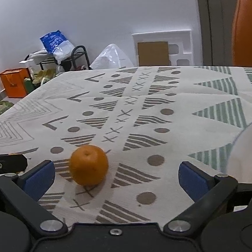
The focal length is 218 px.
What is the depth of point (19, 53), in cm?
224.6
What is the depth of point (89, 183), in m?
0.201
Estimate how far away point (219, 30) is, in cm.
135.9
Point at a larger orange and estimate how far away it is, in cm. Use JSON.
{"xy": [88, 165], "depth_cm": 19.9}
